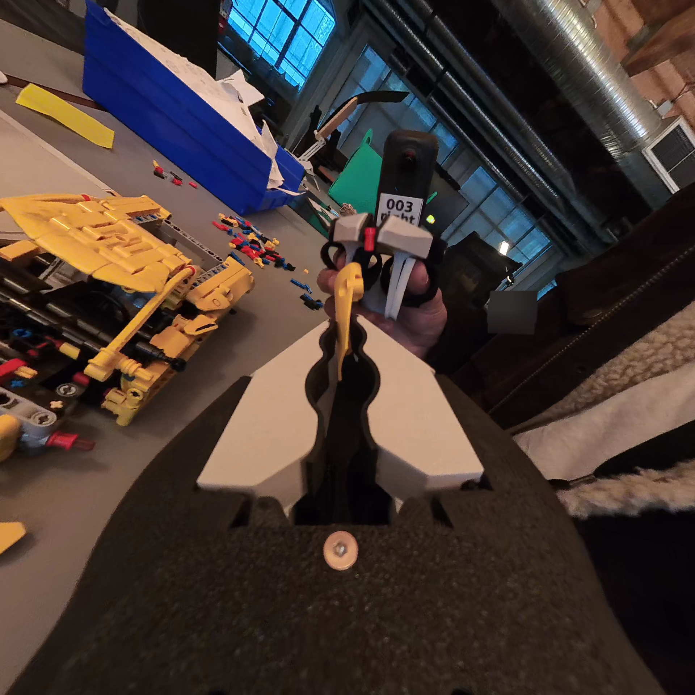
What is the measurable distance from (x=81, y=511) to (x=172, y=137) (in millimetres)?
508

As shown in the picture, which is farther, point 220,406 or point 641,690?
point 220,406

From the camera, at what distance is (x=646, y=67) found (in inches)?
103.13

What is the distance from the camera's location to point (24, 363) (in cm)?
12.8

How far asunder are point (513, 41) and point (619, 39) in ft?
3.948

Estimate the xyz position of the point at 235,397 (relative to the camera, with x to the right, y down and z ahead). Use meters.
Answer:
(-0.033, 0.015, 0.086)

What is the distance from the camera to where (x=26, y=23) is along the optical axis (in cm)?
207.2

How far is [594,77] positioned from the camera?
2539mm

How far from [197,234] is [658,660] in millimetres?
479

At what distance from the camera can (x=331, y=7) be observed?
464.5cm

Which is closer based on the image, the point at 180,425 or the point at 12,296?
the point at 12,296

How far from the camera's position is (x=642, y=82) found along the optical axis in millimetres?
2953

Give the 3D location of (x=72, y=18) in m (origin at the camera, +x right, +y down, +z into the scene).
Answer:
(-2.637, -3.153, 2.793)

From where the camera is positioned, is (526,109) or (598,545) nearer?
(598,545)

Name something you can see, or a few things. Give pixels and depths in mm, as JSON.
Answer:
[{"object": "half-built yellow car", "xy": [113, 270], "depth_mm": 142}, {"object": "worktop", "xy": [233, 338], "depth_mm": 267}, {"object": "red pin", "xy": [369, 238], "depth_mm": 137}]

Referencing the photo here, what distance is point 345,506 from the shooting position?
0.197 m

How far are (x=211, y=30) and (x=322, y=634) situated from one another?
1.807m

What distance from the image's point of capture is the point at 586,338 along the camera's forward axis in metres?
0.233
